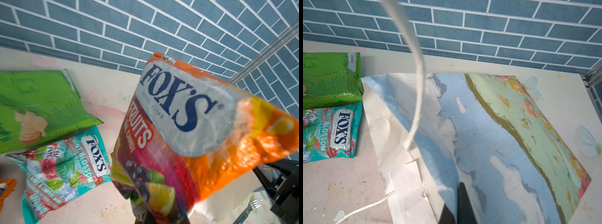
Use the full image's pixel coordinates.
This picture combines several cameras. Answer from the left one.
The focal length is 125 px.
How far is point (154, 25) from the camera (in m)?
0.384
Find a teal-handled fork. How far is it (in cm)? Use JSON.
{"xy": [250, 207], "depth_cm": 48.8}
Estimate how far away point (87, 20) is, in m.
0.331
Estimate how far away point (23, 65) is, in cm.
32.2
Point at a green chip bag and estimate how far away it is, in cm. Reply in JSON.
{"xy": [29, 104], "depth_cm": 22.8}
